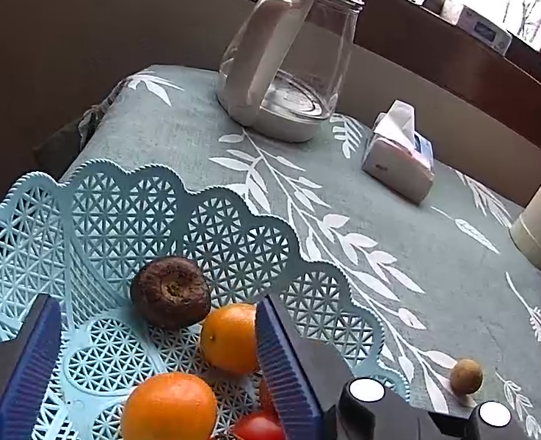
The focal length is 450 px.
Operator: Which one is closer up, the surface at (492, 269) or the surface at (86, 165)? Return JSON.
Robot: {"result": "surface at (86, 165)"}
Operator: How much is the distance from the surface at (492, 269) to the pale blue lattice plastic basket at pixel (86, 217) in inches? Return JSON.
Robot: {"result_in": 18.4}
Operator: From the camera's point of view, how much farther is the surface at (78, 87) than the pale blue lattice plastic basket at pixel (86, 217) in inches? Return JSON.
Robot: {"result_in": 20.8}
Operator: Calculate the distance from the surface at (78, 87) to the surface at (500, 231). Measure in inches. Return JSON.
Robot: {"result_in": 30.1}
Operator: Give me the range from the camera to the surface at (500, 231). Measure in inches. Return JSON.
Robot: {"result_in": 25.4}
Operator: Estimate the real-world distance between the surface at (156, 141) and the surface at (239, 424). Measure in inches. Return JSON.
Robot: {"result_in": 10.3}
